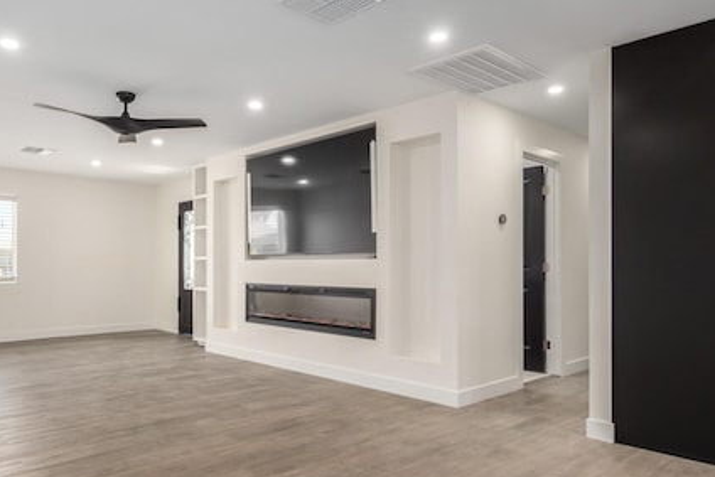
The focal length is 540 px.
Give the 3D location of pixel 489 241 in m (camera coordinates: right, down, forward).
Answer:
(1.14, 0.04, 4.96)

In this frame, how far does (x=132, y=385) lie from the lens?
498 cm

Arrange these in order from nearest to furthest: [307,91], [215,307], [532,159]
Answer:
[307,91]
[532,159]
[215,307]

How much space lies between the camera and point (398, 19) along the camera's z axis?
3.30 m

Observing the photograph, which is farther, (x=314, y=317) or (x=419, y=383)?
(x=314, y=317)

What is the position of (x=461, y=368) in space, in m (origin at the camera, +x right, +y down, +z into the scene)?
(0.84, 1.08, 4.56)

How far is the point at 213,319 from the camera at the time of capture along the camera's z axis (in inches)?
277

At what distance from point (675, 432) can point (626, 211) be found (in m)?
1.37

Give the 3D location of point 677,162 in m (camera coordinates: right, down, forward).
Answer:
(1.90, -0.45, 3.57)

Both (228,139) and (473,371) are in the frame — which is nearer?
(473,371)

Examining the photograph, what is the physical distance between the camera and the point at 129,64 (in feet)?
12.4

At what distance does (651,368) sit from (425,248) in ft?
6.67

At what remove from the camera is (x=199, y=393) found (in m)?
4.72

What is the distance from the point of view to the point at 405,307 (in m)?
5.10

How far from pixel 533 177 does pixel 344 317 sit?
2.54m

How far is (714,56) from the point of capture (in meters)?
3.47

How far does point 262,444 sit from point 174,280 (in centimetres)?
615

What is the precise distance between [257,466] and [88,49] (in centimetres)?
288

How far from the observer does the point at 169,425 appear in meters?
3.72

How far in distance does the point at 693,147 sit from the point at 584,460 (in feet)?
6.46

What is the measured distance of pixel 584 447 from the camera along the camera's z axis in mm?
3599

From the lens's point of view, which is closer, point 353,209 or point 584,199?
point 353,209

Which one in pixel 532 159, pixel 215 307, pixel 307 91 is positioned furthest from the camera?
pixel 215 307
